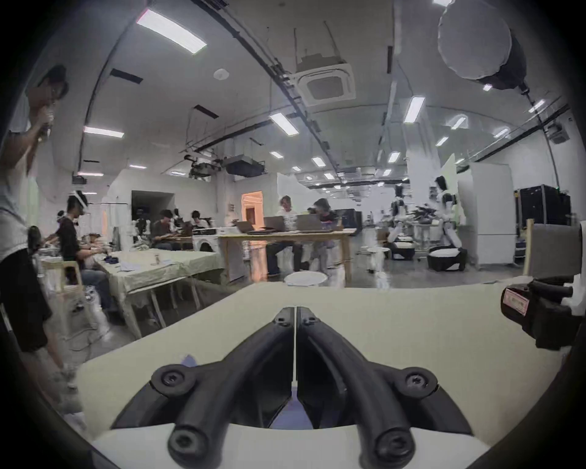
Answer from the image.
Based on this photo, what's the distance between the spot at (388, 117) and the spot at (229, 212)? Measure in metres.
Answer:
Somewhere around 7.20m.
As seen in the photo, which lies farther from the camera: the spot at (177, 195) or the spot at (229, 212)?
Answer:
I think the spot at (229, 212).
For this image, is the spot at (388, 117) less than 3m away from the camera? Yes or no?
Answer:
no
